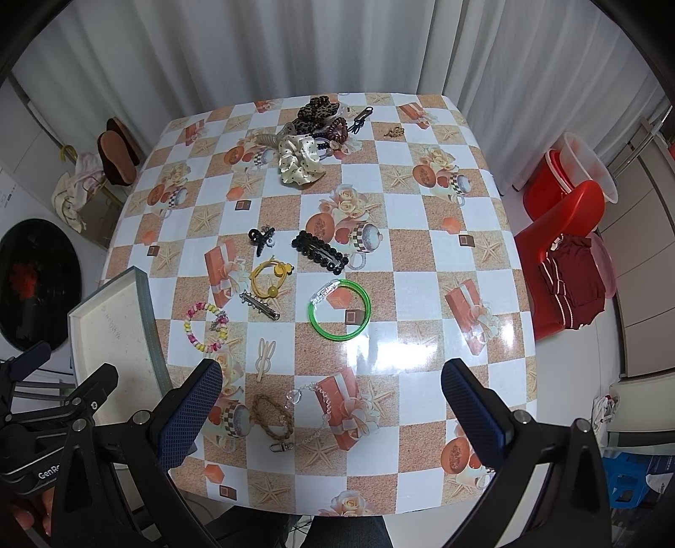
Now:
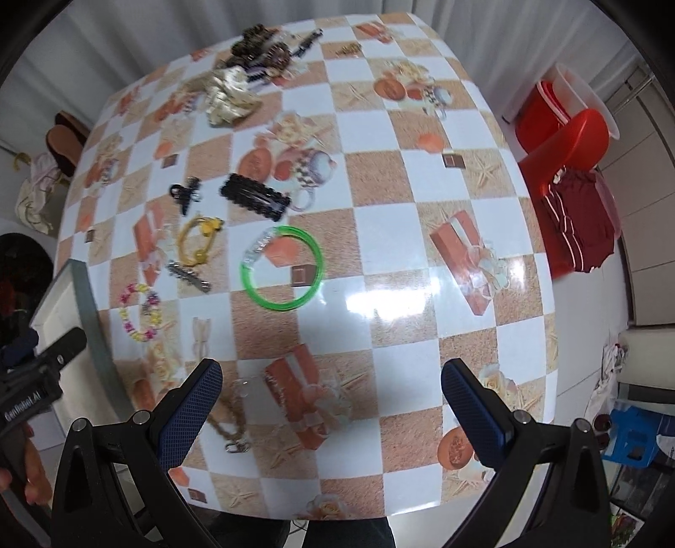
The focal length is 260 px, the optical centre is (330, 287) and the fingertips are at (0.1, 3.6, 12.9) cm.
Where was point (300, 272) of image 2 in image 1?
[352, 314]
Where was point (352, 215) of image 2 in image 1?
[392, 277]
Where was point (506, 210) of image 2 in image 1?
[502, 279]
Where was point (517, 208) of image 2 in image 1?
[510, 278]
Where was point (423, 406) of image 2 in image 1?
[432, 419]
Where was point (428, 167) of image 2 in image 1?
[448, 245]
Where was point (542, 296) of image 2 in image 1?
[524, 343]
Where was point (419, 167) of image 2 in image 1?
[441, 244]
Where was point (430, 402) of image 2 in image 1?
[437, 417]
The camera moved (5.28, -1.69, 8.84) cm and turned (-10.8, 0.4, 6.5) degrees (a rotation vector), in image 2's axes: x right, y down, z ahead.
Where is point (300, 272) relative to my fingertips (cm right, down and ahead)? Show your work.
Same point in image 1: (352, 314)
Lens distortion: small
Without the rotation = (352, 314) rotated by (10.8, -0.4, -6.5) degrees = (350, 262)
Disparity in x = 350 − 300 = 50 px
Pixels from centre = 350 − 330 = 20 px
Depth = (focal length × move right − pixels from centre × move ahead) ÷ disparity = (260 × 5.28 − 20 × 8.84) ÷ 50 = (1372.8 − 176.8) ÷ 50 = 1196 ÷ 50 = 23.9 cm
Right of the camera = (x − centre x) × depth ÷ focal length = (300 − 330) × 23.9 ÷ 260 = -2.8 cm
Down from the camera = (y − centre y) × depth ÷ focal length = (272 − 287) × 23.9 ÷ 260 = -1.4 cm
Offset = (right, down, depth) − fingertips = (-2.8, -1.4, 23.9) − (0.1, 3.6, 12.9) = (-2.9, -5.0, 11.0) cm
Would the fingertips close on that exact spot? no
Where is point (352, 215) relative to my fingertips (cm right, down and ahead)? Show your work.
Same point in image 1: (392, 277)
Lens distortion: small
Without the rotation = (392, 277) rotated by (10.8, -0.4, -6.5) degrees = (387, 220)
Disparity in x = 387 − 352 = 35 px
Pixels from centre = 387 − 330 = 57 px
Depth = (focal length × move right − pixels from centre × move ahead) ÷ disparity = (260 × 5.28 − 57 × 8.84) ÷ 35 = (1372.8 − 503.88) ÷ 35 = 868.92 ÷ 35 = 24.8 cm
Right of the camera ≈ 2.1 cm
Down from the camera ≈ -7.1 cm
Offset = (right, down, depth) − fingertips = (2.1, -7.1, 24.8) − (0.1, 3.6, 12.9) = (2.0, -10.7, 11.9) cm
Would the fingertips close on that exact spot? no
